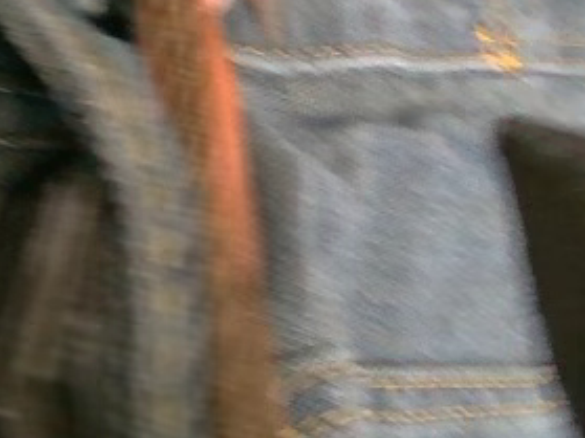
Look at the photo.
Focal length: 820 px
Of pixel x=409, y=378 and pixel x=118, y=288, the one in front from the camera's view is pixel x=118, y=288.
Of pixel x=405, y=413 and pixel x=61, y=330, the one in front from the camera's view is pixel x=61, y=330.
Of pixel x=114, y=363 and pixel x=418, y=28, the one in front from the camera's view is pixel x=114, y=363.
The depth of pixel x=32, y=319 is 2.6 in.
